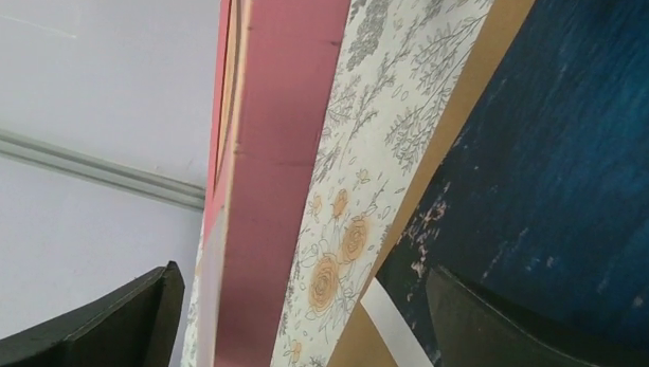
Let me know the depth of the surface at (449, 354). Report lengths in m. 0.124m or so.
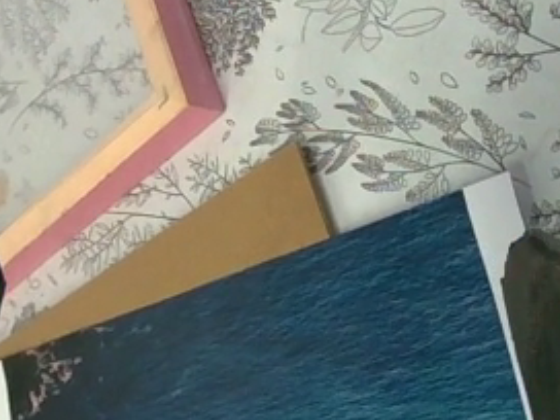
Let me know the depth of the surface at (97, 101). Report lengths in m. 0.400m or so.
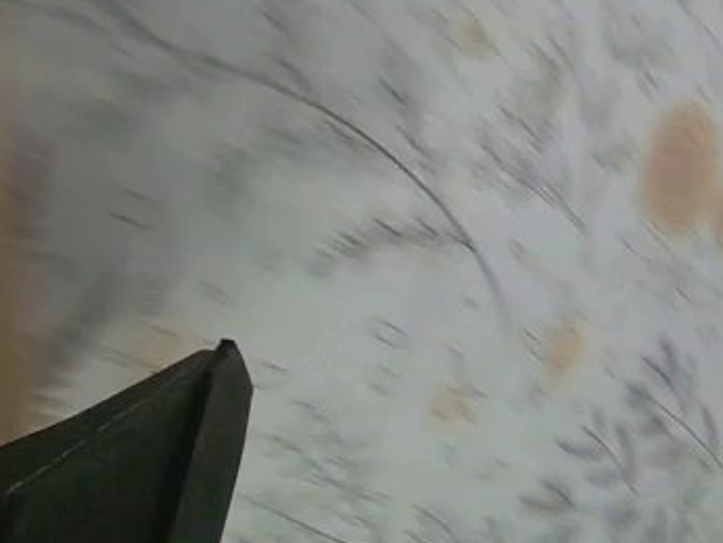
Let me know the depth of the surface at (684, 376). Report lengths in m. 0.284m or so.
